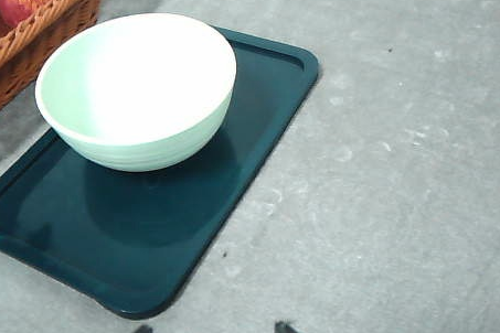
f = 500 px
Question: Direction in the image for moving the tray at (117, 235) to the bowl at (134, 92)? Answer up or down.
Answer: up

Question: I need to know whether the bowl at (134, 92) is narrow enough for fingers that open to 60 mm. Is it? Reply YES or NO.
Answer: NO

